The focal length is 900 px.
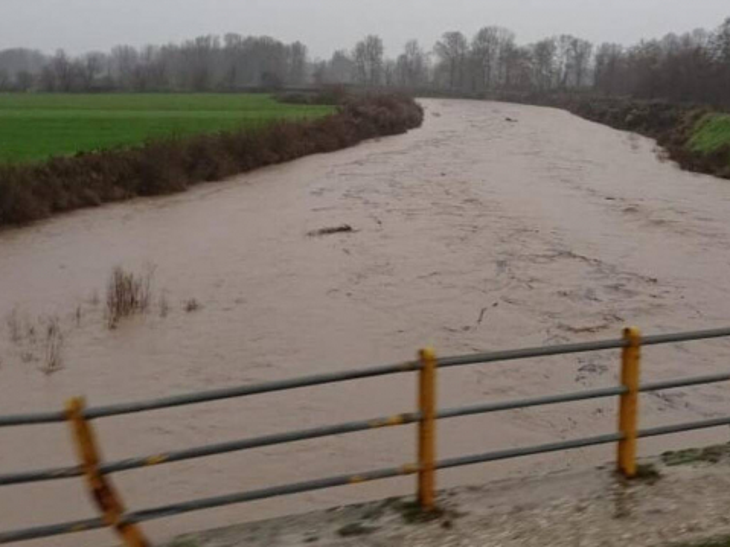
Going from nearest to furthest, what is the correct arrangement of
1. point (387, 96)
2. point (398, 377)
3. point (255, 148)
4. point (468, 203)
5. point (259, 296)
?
point (398, 377)
point (259, 296)
point (468, 203)
point (255, 148)
point (387, 96)

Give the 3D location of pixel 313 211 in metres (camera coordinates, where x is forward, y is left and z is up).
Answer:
(25.90, 1.49, 1.80)

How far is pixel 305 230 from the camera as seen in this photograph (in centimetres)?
2290

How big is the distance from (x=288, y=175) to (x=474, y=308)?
19038 mm

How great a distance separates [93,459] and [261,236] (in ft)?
60.6

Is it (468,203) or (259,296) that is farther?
(468,203)

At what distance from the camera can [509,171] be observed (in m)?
34.3

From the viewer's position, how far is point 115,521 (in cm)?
416

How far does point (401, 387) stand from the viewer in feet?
37.8

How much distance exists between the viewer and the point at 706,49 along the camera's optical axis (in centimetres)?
7117

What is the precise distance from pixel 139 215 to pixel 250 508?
18293mm

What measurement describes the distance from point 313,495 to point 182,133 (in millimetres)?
29210

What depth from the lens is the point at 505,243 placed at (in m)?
21.0

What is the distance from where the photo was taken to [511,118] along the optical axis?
7160 centimetres

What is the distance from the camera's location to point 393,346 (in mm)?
13458

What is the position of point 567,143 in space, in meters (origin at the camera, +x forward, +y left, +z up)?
(47.61, -10.76, 6.87)

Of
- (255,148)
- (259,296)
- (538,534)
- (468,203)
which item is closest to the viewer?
(538,534)

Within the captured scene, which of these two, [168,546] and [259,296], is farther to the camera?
[259,296]

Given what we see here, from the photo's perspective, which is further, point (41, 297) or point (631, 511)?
point (41, 297)

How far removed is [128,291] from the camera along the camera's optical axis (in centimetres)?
1562

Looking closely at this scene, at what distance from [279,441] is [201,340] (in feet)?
32.1

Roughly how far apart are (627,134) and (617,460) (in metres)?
55.3

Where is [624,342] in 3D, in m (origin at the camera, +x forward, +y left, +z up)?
(4.84, -1.40, -0.37)
